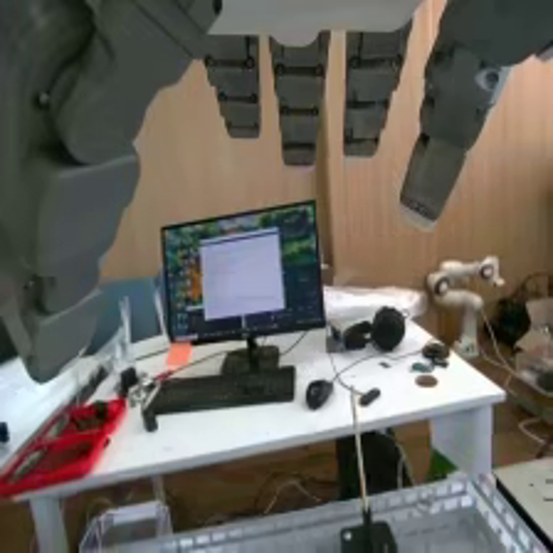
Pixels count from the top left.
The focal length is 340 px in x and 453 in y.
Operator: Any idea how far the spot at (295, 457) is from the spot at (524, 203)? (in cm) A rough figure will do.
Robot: About 247cm apart.
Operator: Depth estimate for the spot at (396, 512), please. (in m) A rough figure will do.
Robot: 0.49m from the camera.
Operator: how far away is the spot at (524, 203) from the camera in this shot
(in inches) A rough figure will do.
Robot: Close to 111in.
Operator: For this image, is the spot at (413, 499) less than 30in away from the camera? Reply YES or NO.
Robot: YES
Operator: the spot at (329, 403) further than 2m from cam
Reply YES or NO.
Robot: NO
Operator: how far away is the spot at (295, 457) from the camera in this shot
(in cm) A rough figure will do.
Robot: Roughly 198cm.
